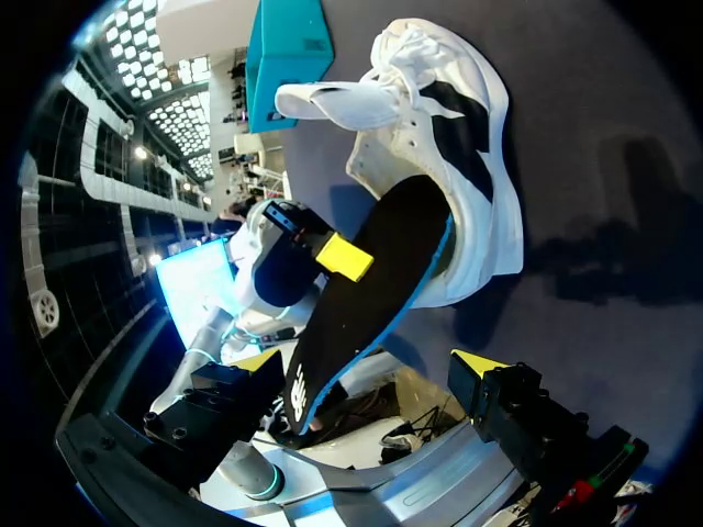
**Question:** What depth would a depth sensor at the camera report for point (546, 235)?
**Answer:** The photo places point (546, 235) at a depth of 5.9 inches.

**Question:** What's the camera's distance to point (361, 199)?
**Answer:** Measured from the camera, point (361, 199) is 15.8 inches away.

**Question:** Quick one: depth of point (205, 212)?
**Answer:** The z-distance from the camera to point (205, 212) is 210.1 inches.

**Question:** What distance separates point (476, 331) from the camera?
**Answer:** Along the camera's viewing axis, point (476, 331) is 10.1 inches out.

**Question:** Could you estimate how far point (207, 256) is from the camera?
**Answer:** The depth of point (207, 256) is 57.0 inches.

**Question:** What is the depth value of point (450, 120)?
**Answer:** The distance from the camera to point (450, 120) is 5.0 inches.

